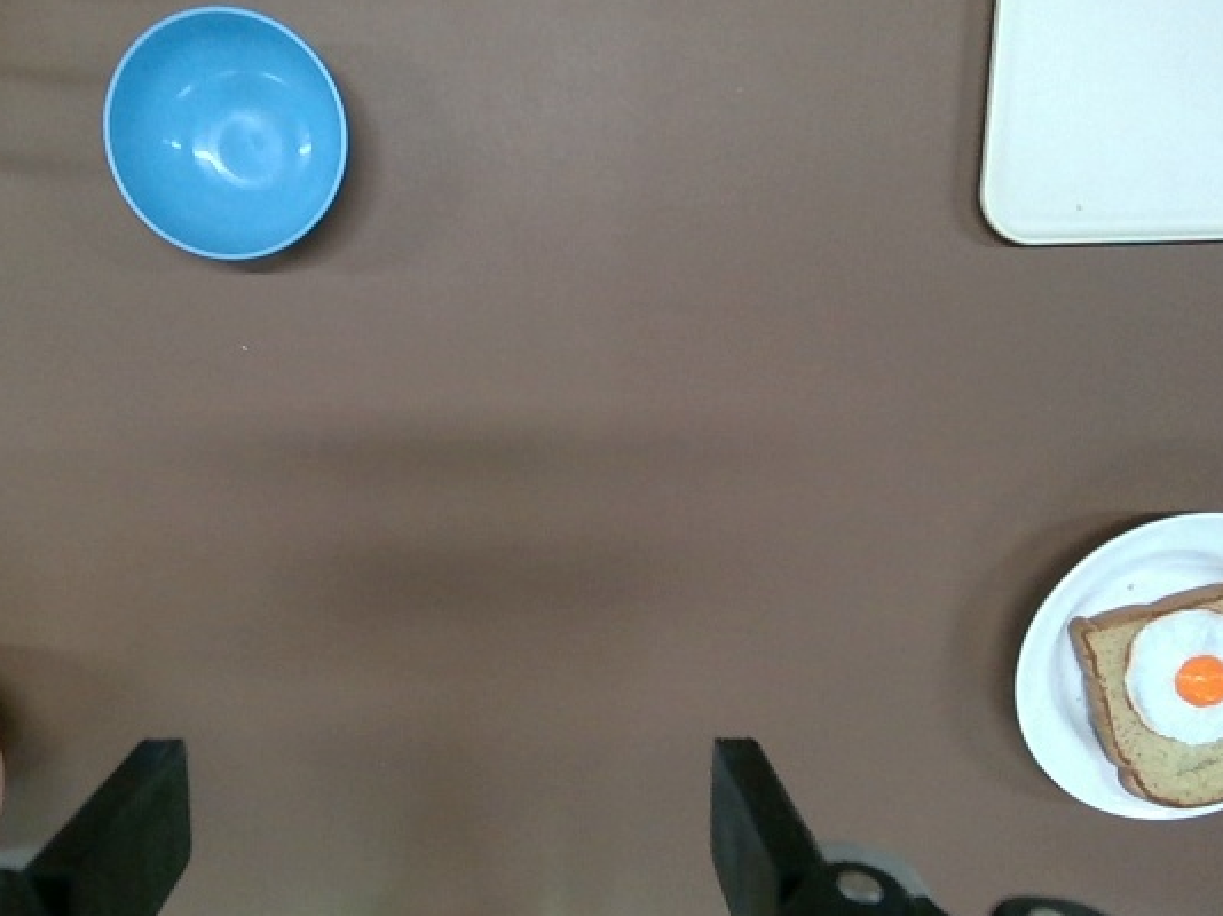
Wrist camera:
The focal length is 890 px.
Looking at the blue bowl at column 223, row 113, how wide is it?
Answer: 135 millimeters.
Any idea how far the bread at column 1160, row 768 is from the blue bowl at column 223, row 113?
Answer: 713 millimeters.
Tell me the distance from the viewpoint to the plate at column 1160, row 559.
Answer: 579 millimeters.
distance from camera to the blue bowl at column 223, row 113?
Answer: 528 millimeters.
